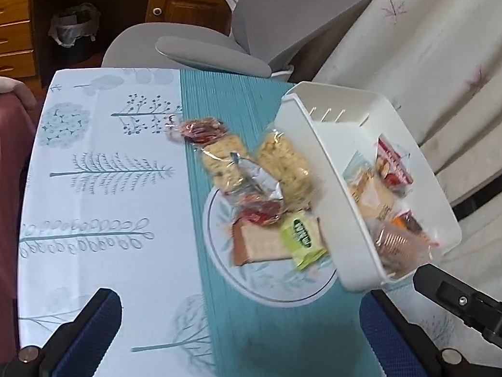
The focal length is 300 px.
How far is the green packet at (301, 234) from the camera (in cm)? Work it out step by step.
Real size ≈ 6.7 cm
Opposite edges: (294, 213), (311, 264)
Apparent size = √((311 - 294)² + (264 - 213)²) = 54 px
Depth = focal length × real size / apparent size = 300 × 6.7 / 54 = 37.2 cm
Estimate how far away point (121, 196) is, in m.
0.344
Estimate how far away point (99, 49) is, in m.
1.304
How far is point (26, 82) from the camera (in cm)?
105.5
